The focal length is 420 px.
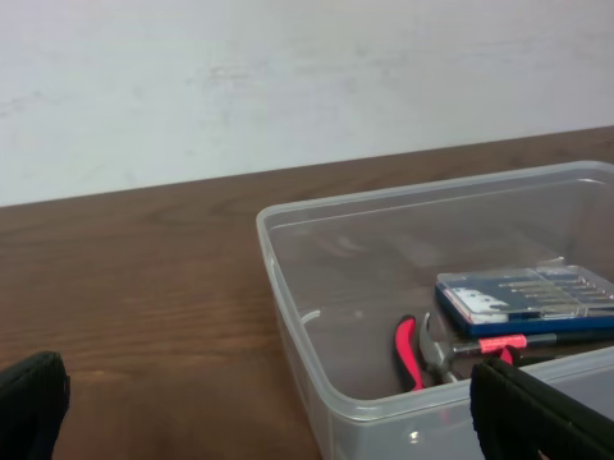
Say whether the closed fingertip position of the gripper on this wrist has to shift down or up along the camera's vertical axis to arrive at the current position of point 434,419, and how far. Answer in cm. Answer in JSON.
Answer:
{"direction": "down", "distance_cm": 4.8}

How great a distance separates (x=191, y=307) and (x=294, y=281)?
9.8cm

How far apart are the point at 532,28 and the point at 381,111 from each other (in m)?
0.253

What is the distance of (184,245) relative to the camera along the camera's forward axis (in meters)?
0.452

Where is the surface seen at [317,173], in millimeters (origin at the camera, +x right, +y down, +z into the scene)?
(14, -84, 617)

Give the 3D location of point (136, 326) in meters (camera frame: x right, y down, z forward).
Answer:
(-0.147, 0.083, 0.346)

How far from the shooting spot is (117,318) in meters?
0.353

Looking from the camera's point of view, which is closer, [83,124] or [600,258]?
[600,258]

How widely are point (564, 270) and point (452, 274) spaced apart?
0.101m

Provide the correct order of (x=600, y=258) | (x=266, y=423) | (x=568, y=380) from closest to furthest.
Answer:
1. (x=568, y=380)
2. (x=266, y=423)
3. (x=600, y=258)

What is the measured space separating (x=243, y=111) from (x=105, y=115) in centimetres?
18.2

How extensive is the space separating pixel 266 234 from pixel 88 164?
383mm

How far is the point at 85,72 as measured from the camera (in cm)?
48.6

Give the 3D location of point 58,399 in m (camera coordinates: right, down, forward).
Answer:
(-0.056, 0.038, 0.089)

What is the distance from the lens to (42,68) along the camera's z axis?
47.1 centimetres

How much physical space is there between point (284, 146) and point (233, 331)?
0.344 metres

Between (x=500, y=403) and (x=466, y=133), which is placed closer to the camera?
(x=500, y=403)

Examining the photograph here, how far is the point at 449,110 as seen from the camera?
66.6cm

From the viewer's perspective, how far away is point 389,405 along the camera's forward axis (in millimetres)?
175

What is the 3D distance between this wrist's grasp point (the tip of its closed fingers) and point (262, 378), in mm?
221

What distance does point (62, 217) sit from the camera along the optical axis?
1.672ft

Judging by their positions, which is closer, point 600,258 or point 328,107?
point 600,258

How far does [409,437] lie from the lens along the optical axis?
0.629 feet

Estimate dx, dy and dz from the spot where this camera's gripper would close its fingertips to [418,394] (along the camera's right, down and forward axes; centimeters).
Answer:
(5.6, 3.5, 8.4)

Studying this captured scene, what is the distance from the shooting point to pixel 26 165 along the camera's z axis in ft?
1.710

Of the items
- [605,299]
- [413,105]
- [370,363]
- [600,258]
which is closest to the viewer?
[370,363]

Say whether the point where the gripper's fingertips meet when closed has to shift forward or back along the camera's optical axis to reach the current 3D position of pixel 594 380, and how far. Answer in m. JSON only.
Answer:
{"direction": "forward", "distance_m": 0.120}
